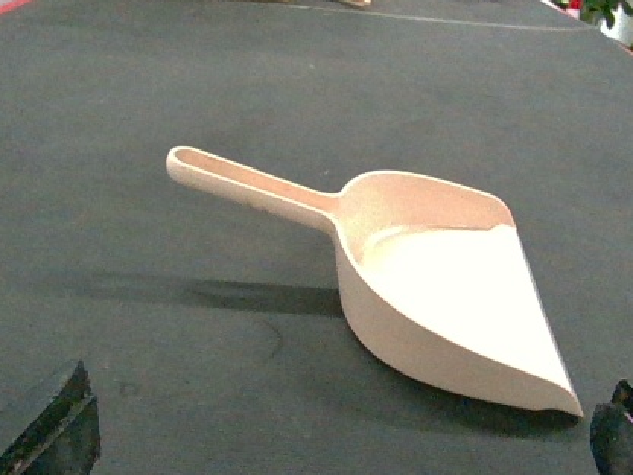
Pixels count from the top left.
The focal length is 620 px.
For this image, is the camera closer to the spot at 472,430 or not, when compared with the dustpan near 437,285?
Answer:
Yes.
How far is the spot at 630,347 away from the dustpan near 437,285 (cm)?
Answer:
13.8 cm.
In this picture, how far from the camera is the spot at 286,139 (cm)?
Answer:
74.5 cm.
